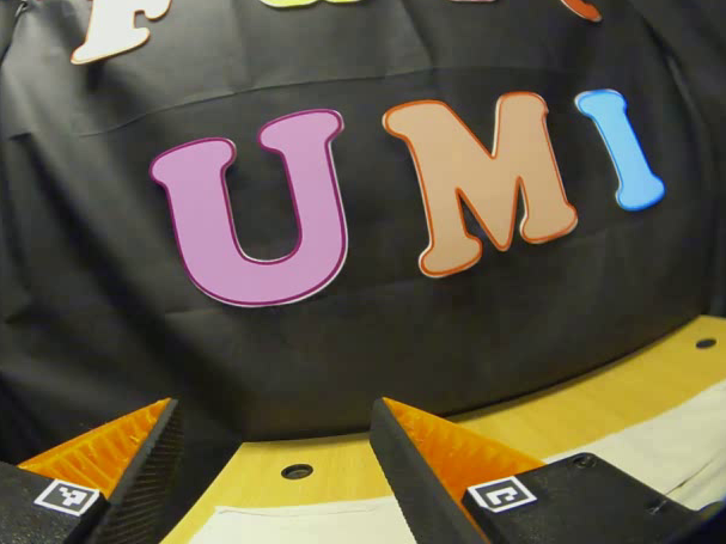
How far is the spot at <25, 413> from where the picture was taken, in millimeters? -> It's about 457mm away.
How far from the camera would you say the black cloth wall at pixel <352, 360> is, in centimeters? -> Maybe 60.2cm.
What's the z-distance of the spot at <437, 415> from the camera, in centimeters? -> I'd estimate 64.3cm.
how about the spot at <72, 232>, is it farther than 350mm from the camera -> yes
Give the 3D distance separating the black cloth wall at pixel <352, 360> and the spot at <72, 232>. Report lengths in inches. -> Just about 20.8in.
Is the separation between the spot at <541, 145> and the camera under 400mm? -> no
